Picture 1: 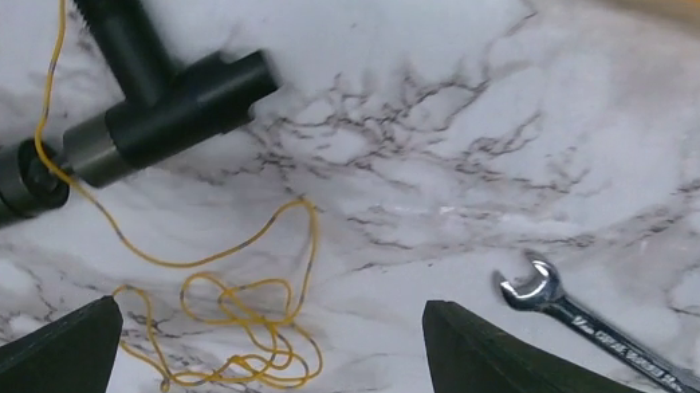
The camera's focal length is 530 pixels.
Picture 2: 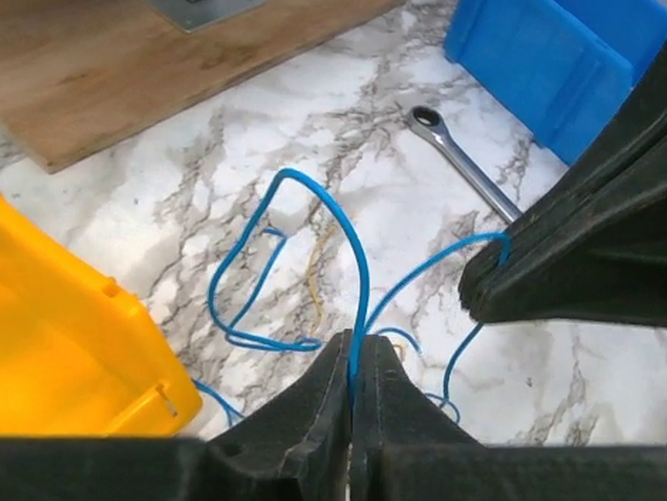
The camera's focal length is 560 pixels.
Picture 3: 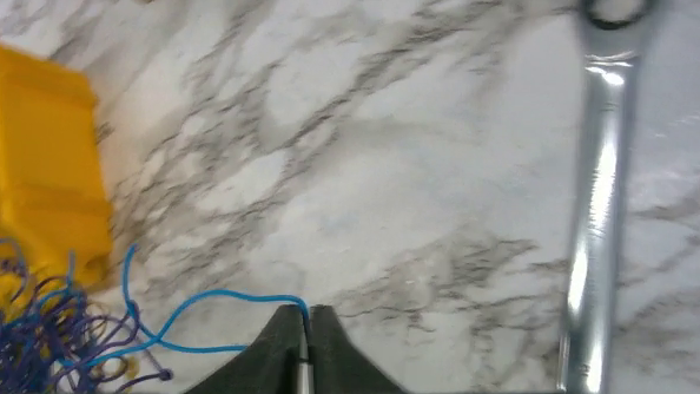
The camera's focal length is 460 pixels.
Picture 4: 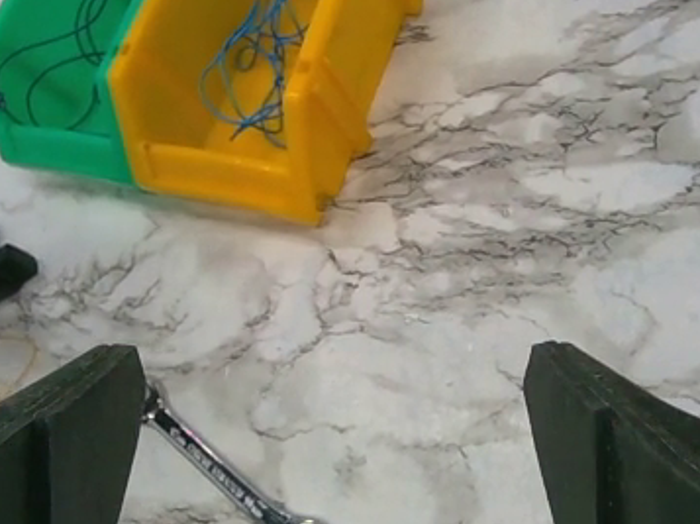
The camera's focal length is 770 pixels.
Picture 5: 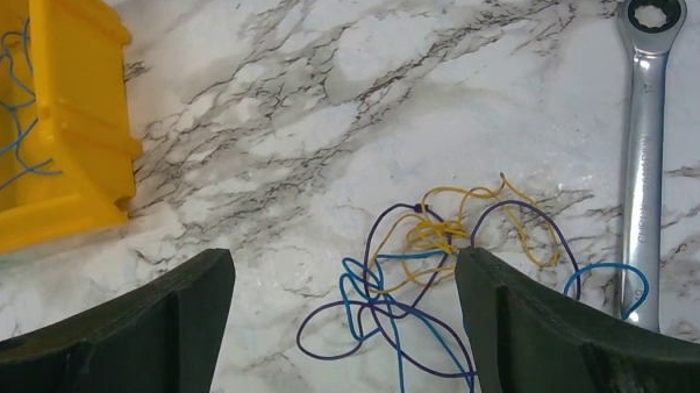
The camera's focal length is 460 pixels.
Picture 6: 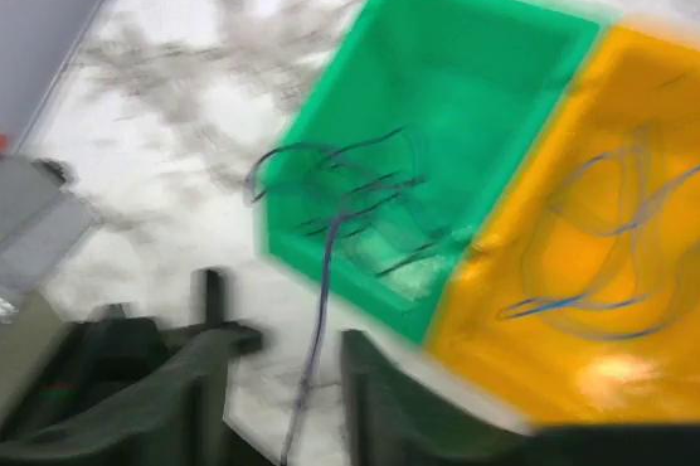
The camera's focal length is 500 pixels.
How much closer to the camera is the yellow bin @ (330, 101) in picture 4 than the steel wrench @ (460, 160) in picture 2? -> 0.127 metres
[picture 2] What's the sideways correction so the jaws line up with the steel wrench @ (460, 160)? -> right 0.072 metres
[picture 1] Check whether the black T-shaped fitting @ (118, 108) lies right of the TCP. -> nope
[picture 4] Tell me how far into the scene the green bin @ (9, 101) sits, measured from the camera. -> about 0.466 metres
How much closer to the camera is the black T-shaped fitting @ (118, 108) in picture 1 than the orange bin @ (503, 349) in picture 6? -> 0.091 metres
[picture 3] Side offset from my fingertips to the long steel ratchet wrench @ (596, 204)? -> right 0.121 metres
